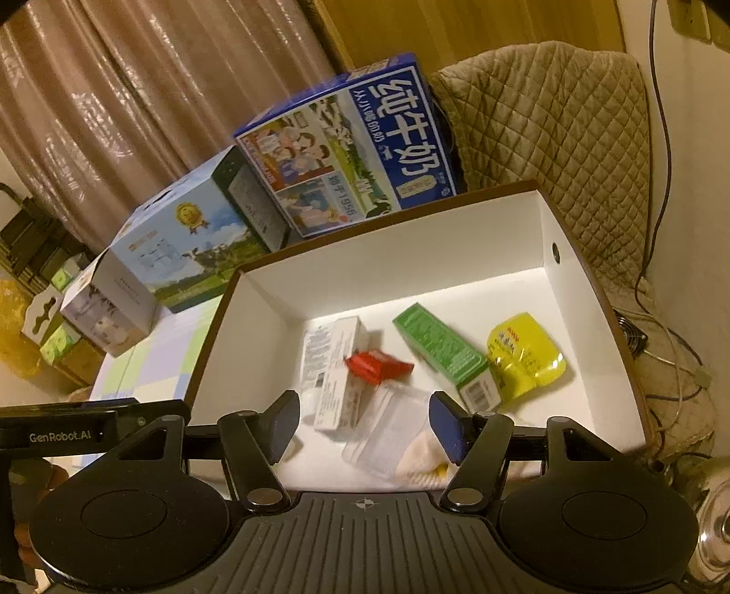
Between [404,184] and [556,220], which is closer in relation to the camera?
[556,220]

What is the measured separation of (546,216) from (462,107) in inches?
9.64

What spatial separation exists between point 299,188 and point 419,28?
1.052 ft

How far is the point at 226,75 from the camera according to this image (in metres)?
1.038

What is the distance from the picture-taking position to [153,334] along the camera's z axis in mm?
626

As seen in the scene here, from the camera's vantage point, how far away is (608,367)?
184mm

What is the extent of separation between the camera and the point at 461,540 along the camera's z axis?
4.5 centimetres

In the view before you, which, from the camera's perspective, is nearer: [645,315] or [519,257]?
[519,257]

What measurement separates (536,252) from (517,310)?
0.068 metres

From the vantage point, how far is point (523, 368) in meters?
0.263

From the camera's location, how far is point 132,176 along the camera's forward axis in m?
1.269

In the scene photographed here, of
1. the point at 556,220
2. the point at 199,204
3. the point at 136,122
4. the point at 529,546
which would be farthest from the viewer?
the point at 136,122

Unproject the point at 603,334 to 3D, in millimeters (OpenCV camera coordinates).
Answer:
(159, 12, 186)

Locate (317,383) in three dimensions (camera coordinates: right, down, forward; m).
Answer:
(-0.048, 0.070, 0.353)

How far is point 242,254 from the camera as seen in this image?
52.7 cm

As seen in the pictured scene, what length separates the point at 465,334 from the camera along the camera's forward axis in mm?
344

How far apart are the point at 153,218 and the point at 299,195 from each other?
24.6 cm
